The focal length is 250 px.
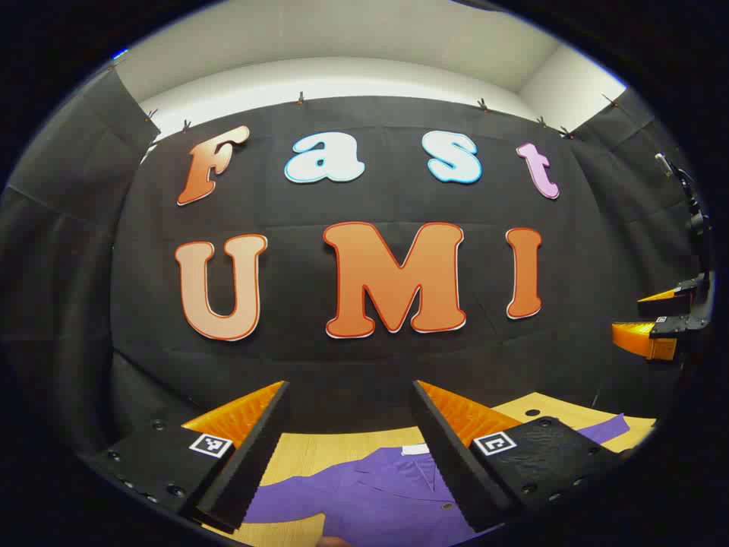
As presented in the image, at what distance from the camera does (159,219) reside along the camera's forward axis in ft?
2.009

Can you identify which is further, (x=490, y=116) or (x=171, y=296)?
(x=490, y=116)

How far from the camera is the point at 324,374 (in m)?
0.634

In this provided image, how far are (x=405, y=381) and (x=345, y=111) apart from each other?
104.9cm

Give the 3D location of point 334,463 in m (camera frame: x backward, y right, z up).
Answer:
(-0.464, -0.071, -0.585)

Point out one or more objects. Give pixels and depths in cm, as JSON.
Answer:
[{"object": "wooden table", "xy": [313, 452], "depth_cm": 51.7}]

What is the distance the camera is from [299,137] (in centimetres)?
67.5

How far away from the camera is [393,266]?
25.57 inches

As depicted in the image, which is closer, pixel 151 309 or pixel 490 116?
pixel 151 309

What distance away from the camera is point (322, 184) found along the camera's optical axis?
66.9 cm

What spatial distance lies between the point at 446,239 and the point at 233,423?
687 millimetres

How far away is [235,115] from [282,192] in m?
0.518

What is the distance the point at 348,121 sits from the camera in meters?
0.693

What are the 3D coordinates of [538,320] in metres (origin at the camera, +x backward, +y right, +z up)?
(-0.702, 0.638, -0.188)

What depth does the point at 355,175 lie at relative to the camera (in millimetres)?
682

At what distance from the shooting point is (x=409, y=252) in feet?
2.155

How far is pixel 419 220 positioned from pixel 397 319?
1.071ft

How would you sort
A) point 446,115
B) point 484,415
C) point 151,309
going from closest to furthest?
1. point 484,415
2. point 151,309
3. point 446,115
